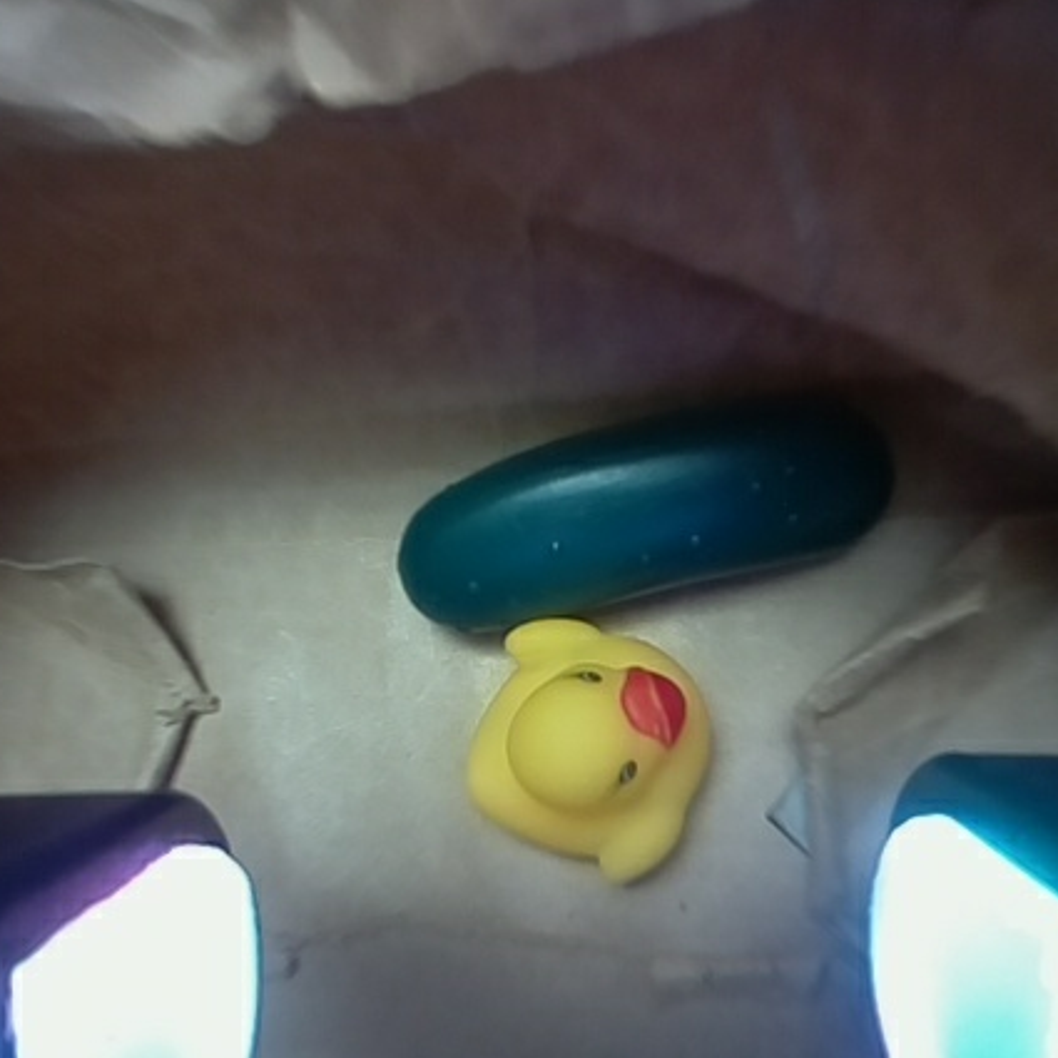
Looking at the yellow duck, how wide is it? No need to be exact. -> roughly 3 centimeters
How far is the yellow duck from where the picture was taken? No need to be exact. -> roughly 11 centimeters
